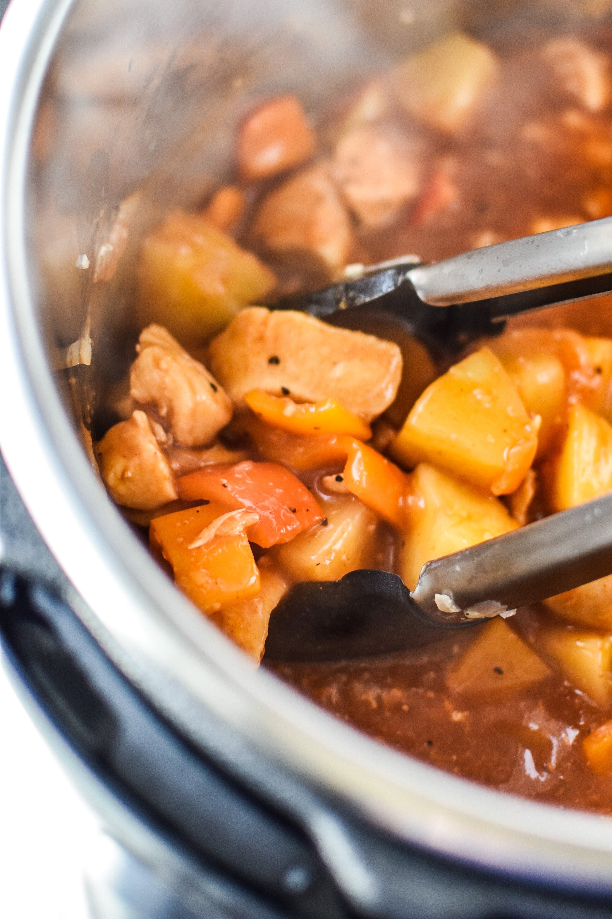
Compute the depth of the yellow pineapple cube seen at (471, 426) in camera coordinates. 22 cm
Can you tell how far the orange bell pepper piece seen at (257, 496) is from the camera? 21 cm
Distance from the yellow pineapple cube seen at (471, 426) to the orange bell pepper piece seen at (257, 496)? 5 cm
What is the depth value of pixel (604, 183)? 28 cm
Is pixel (539, 157) farther from the camera than pixel (511, 419), or is it the other way around? pixel (539, 157)
From this vantage point, how far off is the chunk of cooked meat seen at (306, 361)? 23 cm
Depth estimate for pixel (321, 601), please. 21 cm
